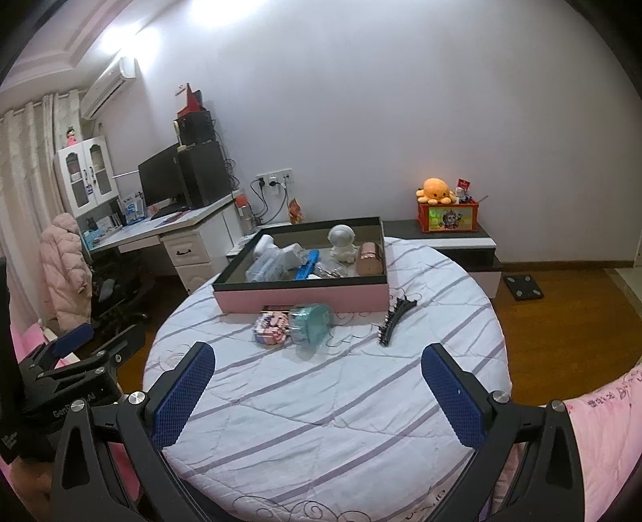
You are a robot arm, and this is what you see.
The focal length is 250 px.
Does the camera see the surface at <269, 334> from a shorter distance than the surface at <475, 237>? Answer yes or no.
Yes
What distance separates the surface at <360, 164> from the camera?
1315mm
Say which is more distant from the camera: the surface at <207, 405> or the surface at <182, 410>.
The surface at <207, 405>
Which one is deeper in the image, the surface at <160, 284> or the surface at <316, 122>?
The surface at <160, 284>
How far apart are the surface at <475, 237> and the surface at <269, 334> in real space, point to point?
1209mm
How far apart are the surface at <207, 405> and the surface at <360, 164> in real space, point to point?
1381mm
